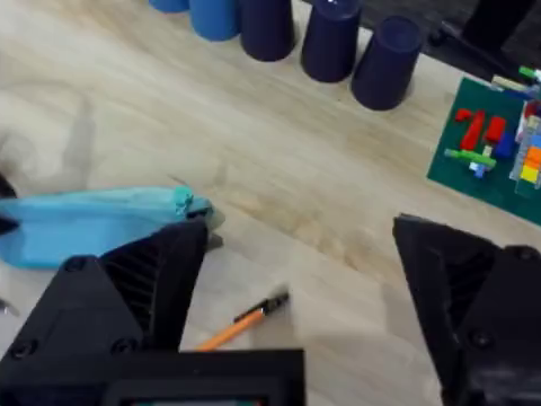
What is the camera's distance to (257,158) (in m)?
0.509

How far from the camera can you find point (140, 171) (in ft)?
1.659

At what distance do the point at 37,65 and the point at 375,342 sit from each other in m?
0.542

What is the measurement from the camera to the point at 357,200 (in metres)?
0.491

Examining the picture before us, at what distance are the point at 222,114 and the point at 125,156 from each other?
12.8cm

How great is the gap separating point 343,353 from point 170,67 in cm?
41.5

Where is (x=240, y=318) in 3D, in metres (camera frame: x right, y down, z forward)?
(-0.032, 0.124, 0.447)

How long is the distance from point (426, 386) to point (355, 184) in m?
0.236

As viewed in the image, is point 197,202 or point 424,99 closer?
point 197,202

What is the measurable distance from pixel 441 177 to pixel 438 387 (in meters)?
0.239

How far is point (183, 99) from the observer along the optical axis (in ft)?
1.757

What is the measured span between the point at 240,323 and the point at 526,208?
0.366m

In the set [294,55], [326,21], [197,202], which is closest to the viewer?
[197,202]

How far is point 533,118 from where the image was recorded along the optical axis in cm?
44.2

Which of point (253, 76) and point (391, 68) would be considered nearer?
point (391, 68)

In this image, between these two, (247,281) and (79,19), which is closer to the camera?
(247,281)

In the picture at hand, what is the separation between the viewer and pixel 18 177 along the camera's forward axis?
1.660 feet

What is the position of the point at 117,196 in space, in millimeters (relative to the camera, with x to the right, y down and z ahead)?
(-151, -6, 421)

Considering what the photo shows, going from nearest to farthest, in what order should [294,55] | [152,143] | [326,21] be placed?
[326,21]
[152,143]
[294,55]

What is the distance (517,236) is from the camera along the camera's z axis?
474 millimetres

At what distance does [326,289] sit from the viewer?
461 mm

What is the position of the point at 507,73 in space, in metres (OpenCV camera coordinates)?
(0.888, -0.484, 1.480)

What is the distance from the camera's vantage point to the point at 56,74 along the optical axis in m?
0.549
